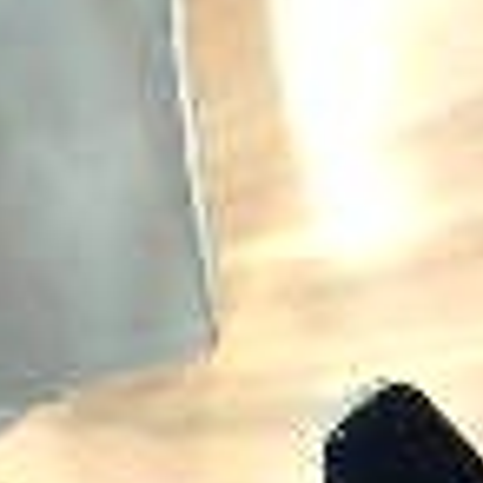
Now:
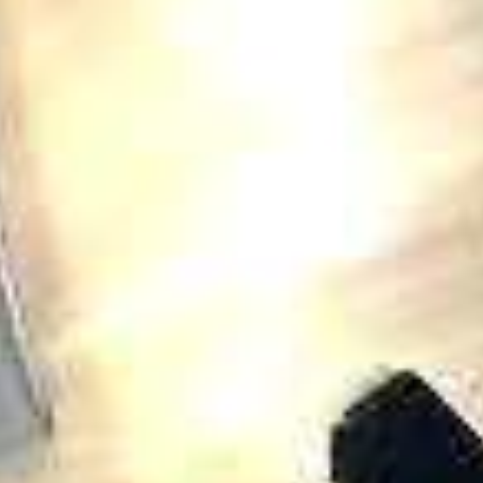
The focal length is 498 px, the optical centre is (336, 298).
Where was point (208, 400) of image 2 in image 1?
[478, 321]
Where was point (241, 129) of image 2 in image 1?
out of view
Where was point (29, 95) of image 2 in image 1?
out of view
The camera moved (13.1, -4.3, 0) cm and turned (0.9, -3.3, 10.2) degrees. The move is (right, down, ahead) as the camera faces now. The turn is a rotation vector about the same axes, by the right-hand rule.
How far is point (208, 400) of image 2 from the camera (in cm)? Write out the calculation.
Match in image 1: (478, 321)
Lens distortion: small
Without the rotation = (478, 321) rotated by (-0.9, 3.3, -10.2) degrees = (512, 301)
Shift in x = 512 − 208 = 304 px
Pixels from centre = 512 − 336 = 176 px
Depth = (focal length × move right − pixels from centre × move ahead) ÷ shift = (498 × 13.1 − 176 × 0) ÷ 304 = (6523.8 − 0) ÷ 304 = 6523.8 ÷ 304 = 21.5 cm
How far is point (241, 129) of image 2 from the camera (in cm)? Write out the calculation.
Match in image 1: out of view, so can't triangulate
Estimated depth ≈ 17.9 cm
